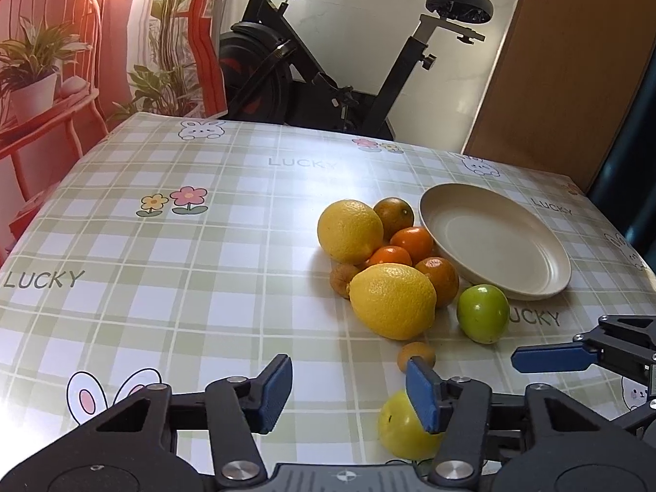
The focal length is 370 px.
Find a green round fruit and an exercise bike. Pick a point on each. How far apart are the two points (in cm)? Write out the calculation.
Green round fruit: at (482, 305), depth ~ 27.5 cm
Exercise bike: at (261, 46), depth ~ 102.8 cm
Gap in the image plane ~ 89.6 cm
Depth gap = 102.8 - 27.5 = 75.3 cm
Straight-line distance = sqrt(gap in the image plane**2 + depth gap**2) = sqrt(89.6**2 + 75.3**2) = 117.0 cm
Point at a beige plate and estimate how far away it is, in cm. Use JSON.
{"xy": [493, 240], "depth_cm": 40.2}
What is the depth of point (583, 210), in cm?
55.4
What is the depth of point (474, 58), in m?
1.074
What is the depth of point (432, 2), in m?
0.729
